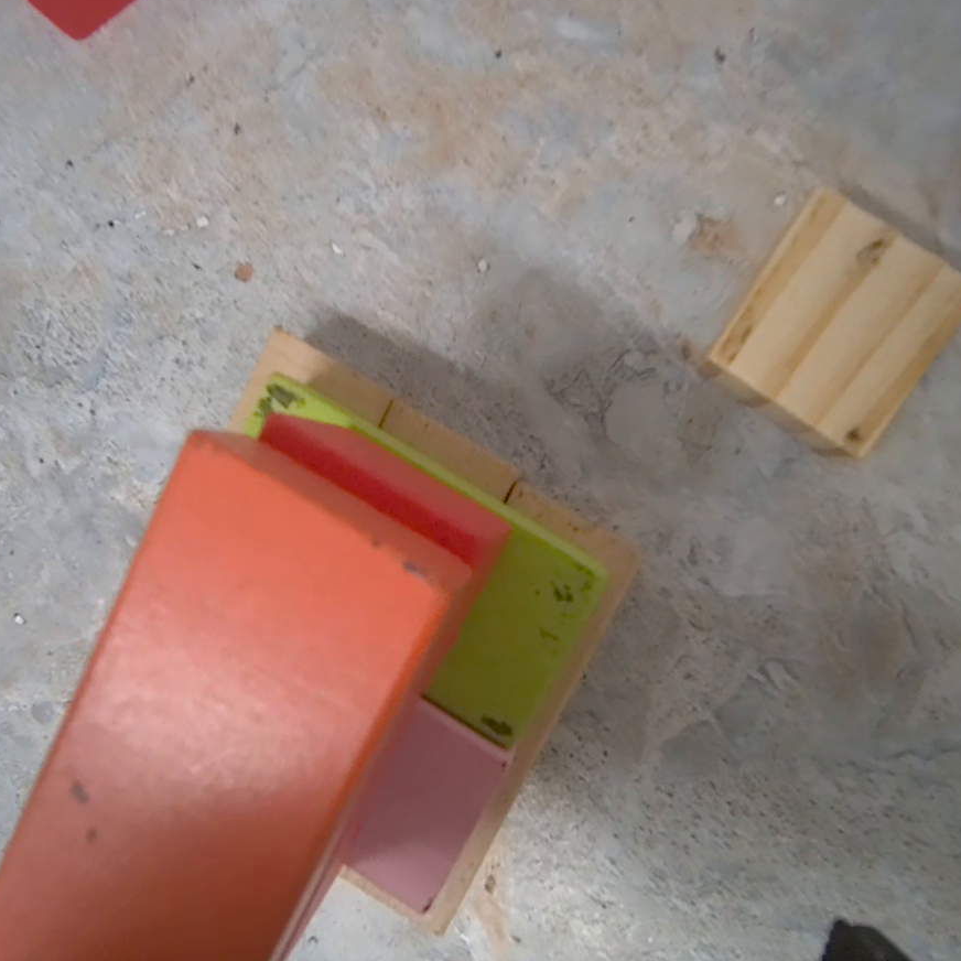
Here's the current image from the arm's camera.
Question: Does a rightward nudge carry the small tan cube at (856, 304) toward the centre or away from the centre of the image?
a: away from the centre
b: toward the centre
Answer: a

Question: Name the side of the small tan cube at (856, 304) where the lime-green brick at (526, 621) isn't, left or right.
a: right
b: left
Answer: a

